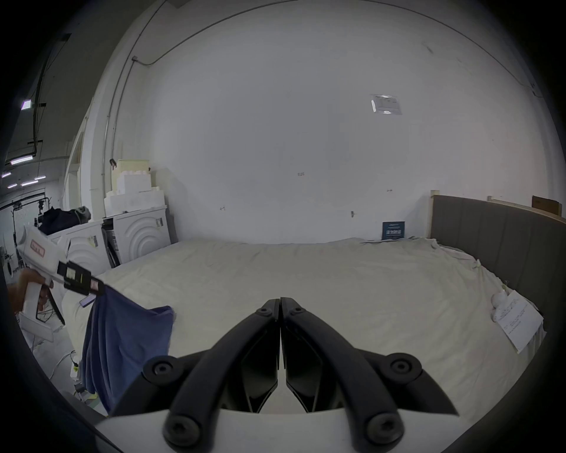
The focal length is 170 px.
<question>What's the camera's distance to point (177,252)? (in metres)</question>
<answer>1.024m</answer>
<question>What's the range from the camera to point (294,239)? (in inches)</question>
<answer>47.8in</answer>
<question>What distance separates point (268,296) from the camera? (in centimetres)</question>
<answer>54.0cm</answer>
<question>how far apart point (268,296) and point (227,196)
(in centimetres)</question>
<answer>96.1cm</answer>
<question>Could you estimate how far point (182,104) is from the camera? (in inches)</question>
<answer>46.7in</answer>
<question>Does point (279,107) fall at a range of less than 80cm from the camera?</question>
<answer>no</answer>
